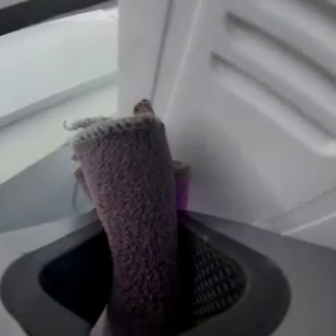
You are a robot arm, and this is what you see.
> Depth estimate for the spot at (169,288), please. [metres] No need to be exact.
About 0.09 metres.
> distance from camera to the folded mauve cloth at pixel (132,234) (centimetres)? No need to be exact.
8 centimetres or so.
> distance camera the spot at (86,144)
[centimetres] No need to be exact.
Looks like 7 centimetres.
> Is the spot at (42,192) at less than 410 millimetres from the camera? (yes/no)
yes
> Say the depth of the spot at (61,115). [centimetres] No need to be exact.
Its depth is about 23 centimetres.
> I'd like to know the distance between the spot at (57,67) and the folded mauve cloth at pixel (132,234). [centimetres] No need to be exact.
I'd say 28 centimetres.
